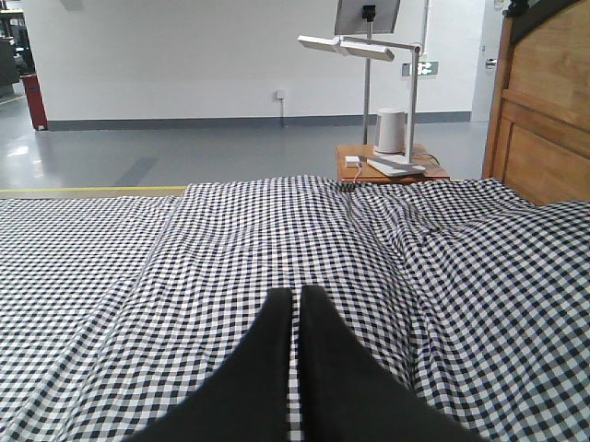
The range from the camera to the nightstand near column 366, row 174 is 169 cm.
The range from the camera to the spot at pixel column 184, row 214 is 125 cm.
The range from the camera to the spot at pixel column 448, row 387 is 67 cm.
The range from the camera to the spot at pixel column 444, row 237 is 97 cm.
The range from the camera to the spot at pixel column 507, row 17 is 134 cm.
